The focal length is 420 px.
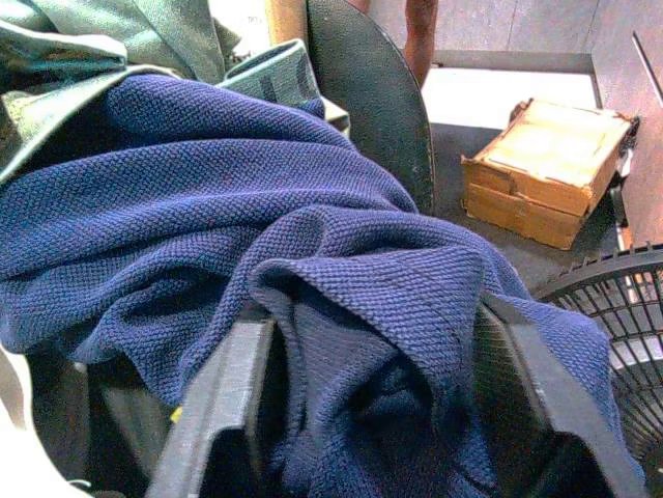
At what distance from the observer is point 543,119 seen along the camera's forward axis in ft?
2.927

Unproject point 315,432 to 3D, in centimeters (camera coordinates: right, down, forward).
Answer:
(-0.3, 3.4, 7.6)

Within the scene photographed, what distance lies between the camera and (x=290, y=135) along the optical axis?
142mm

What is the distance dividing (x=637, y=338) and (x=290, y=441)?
0.267 m

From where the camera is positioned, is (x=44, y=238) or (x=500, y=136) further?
(x=500, y=136)

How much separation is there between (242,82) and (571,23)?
1.317 meters

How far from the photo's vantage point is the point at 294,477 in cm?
7.6

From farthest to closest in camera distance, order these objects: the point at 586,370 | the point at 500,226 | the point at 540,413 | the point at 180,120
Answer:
the point at 500,226
the point at 180,120
the point at 586,370
the point at 540,413

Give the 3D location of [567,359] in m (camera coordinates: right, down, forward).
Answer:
(0.050, 0.025, 0.089)

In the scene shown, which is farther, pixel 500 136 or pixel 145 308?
pixel 500 136

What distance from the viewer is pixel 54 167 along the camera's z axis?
0.102 m

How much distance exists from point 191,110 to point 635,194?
921 mm

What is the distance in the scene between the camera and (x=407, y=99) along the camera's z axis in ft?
0.964

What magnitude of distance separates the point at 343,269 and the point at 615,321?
26.0 cm

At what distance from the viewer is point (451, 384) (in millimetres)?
77

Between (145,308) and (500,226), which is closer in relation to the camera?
(145,308)

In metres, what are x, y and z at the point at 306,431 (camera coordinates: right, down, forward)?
(-0.005, 0.035, 0.077)

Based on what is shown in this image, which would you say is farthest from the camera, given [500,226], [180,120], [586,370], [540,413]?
[500,226]

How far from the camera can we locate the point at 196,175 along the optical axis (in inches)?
4.50

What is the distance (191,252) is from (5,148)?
0.053m

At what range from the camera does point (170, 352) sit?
0.101m

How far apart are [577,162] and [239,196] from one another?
86.0cm

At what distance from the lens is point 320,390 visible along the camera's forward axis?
0.077 meters
